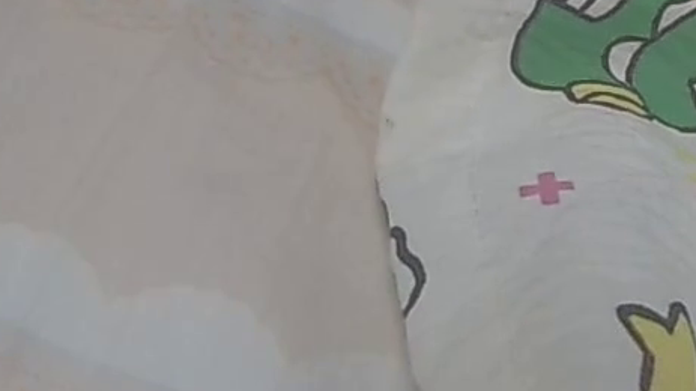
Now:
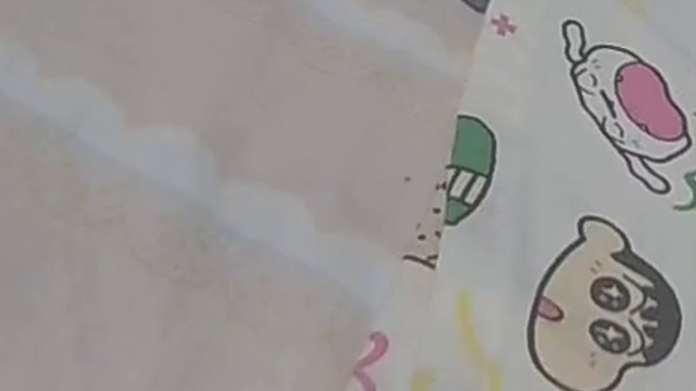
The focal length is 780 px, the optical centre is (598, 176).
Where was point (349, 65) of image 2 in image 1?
out of view
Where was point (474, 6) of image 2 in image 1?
out of view
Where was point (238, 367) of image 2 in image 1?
out of view
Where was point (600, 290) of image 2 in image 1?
out of view
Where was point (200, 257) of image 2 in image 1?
out of view
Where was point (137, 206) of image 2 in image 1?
out of view
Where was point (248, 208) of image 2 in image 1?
out of view
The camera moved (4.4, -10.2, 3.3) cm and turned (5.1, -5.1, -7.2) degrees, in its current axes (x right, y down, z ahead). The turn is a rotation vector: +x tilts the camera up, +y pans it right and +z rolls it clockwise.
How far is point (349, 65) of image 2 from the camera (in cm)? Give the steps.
Match in image 1: out of view, so can't triangulate
Estimated depth ≈ 21.8 cm
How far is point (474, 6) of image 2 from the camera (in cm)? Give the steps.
Match in image 1: out of view, so can't triangulate
Estimated depth ≈ 25.4 cm
